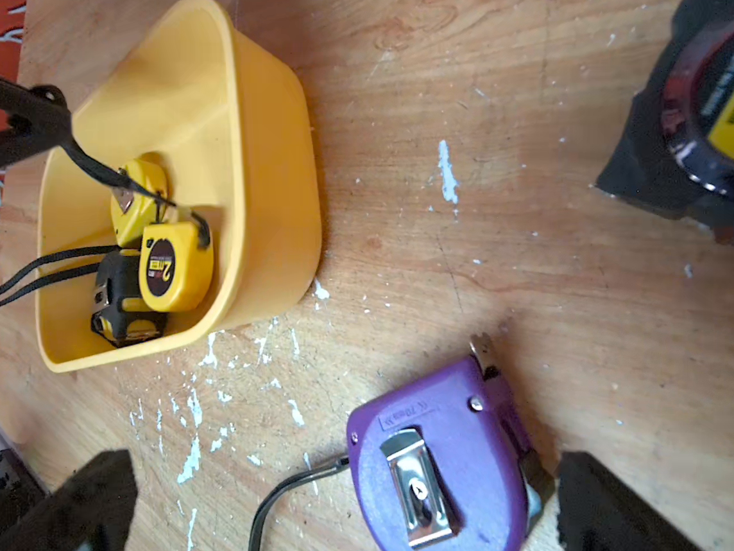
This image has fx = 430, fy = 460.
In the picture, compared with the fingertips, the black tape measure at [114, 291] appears higher.
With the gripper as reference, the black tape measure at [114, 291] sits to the left.
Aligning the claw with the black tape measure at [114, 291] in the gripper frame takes 17 cm left and 8 cm down.
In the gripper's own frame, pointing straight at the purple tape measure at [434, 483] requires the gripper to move down.
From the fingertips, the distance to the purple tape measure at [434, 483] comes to 7 cm.
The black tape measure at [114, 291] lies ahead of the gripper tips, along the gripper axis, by 19 cm.
